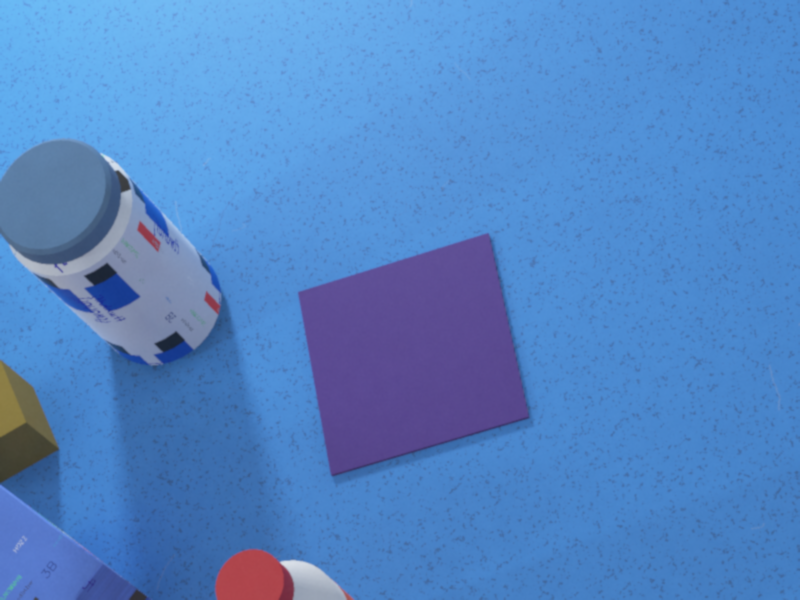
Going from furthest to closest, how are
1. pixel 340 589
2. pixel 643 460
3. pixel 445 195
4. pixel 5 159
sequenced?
pixel 5 159, pixel 445 195, pixel 643 460, pixel 340 589

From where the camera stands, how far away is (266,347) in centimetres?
130.2

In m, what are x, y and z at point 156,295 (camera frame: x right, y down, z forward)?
(-0.115, -0.002, 1.256)

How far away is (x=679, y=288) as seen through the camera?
1247mm

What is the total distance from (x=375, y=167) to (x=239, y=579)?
296 mm

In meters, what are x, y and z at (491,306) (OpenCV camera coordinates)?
(0.044, 0.003, 1.271)

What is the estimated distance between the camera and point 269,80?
136.3cm

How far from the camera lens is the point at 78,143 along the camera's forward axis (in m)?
1.214

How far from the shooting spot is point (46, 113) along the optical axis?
4.586 ft

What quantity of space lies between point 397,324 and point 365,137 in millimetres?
107

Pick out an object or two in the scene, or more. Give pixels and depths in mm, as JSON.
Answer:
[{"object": "tile", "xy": [412, 355], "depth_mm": 1274}]

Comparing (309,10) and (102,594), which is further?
(309,10)

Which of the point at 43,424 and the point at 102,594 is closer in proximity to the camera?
the point at 102,594

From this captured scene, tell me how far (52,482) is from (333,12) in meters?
0.281

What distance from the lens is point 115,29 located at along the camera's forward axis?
4.611ft

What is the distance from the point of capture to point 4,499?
122.5 centimetres

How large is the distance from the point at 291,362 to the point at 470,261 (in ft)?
0.330

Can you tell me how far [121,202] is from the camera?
1.214 meters
